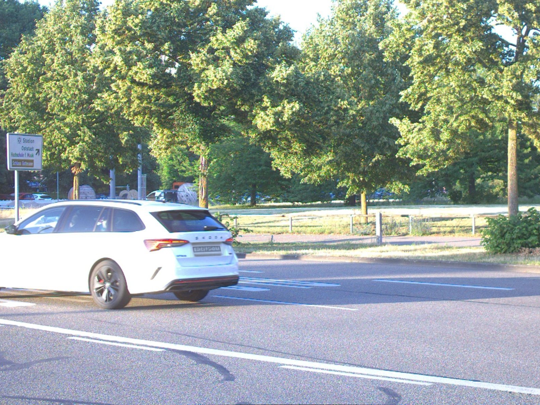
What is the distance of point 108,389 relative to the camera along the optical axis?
9.01 metres

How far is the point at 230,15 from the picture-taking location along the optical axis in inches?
1295

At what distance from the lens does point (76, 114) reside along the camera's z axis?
46083 mm

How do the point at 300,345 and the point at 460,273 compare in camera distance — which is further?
the point at 460,273

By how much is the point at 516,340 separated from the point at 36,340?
507 cm

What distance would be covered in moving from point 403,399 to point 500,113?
19.2 metres

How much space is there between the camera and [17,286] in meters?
16.5

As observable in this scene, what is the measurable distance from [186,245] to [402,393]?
5.92 metres

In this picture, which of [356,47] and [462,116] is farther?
[356,47]

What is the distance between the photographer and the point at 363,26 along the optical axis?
3972 cm

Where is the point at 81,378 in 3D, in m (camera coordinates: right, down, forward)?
(-1.55, 1.44, 9.54)

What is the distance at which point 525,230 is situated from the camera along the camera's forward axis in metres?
26.4

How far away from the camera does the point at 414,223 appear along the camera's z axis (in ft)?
133

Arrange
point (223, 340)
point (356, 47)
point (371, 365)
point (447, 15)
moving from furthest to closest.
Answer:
point (356, 47) → point (447, 15) → point (223, 340) → point (371, 365)

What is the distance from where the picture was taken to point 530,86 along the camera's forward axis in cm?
2537

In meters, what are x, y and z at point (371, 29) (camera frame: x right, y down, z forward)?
(3.40, -5.78, 38.76)

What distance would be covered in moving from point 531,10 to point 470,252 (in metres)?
6.93

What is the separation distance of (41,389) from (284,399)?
6.33 ft

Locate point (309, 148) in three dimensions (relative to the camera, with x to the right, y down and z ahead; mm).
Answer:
(1145, -1550, 33231)

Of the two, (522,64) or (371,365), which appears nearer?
(371,365)

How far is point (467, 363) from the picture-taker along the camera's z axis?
34.7 feet

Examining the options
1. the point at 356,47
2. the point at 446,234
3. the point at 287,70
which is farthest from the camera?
the point at 356,47

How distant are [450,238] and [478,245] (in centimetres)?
352
